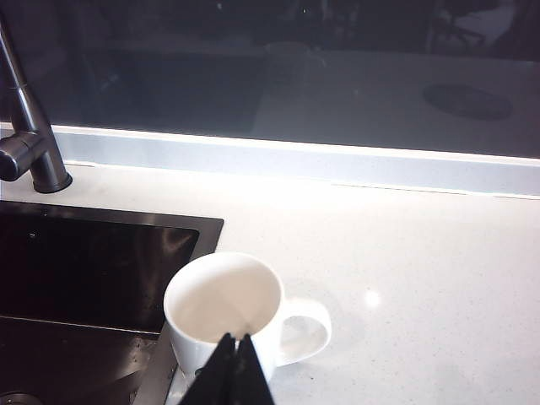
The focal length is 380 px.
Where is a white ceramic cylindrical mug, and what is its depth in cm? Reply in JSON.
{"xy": [225, 291], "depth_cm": 31.8}
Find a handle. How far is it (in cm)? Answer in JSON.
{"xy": [297, 349], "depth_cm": 33.1}
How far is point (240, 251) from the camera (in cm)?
44.3
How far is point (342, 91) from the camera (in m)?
0.505
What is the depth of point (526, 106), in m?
0.496
